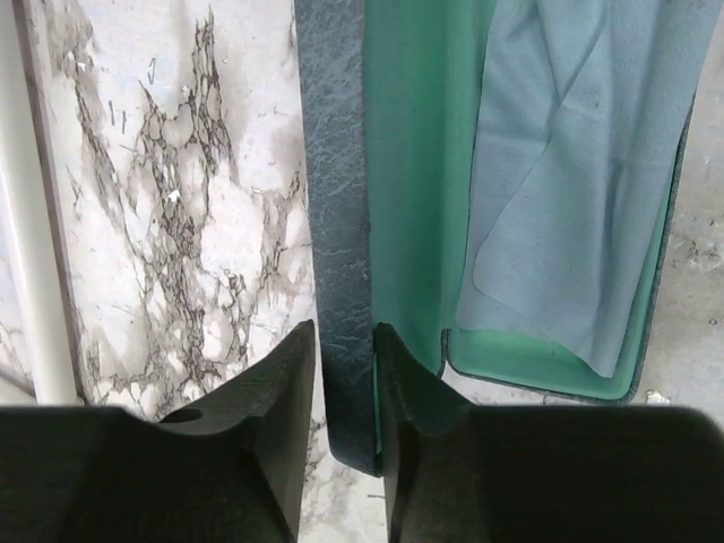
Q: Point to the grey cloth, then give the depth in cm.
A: <577, 170>, 14.1 cm
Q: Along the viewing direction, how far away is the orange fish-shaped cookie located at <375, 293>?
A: not in frame
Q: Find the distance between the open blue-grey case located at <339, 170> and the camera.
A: 9.7 cm
